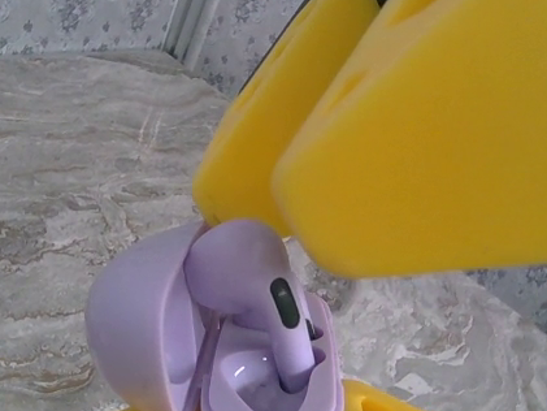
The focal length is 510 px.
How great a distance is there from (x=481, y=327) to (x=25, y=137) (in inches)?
18.48

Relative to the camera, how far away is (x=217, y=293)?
7.6 centimetres

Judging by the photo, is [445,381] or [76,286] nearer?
[76,286]

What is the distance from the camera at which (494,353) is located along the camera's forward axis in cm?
49.0

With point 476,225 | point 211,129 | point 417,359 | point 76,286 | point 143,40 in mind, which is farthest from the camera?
point 143,40

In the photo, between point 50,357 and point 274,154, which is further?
point 50,357

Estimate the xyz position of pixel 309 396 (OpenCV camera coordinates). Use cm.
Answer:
(0.5, 2.6, 7.0)

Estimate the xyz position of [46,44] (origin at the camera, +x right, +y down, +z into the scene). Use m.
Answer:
(-0.269, -0.190, 0.601)

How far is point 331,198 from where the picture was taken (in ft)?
0.184

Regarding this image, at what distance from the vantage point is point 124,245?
384 mm

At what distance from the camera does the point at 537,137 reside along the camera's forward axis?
0.155 feet

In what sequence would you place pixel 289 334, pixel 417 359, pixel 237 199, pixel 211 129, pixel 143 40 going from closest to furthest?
1. pixel 289 334
2. pixel 237 199
3. pixel 417 359
4. pixel 211 129
5. pixel 143 40

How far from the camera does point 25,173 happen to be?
0.397m

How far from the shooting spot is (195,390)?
71 millimetres

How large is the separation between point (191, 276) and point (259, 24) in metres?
0.706

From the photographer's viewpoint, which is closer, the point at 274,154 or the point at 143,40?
the point at 274,154

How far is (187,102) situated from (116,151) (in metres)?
0.175

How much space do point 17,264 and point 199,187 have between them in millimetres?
280

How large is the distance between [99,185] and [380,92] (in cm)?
40.7

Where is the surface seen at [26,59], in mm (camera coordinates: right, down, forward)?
(-265, -156, 543)

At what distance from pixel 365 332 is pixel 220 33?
1.698ft

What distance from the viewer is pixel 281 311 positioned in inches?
2.91

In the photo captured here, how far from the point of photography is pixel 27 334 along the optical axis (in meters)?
0.290
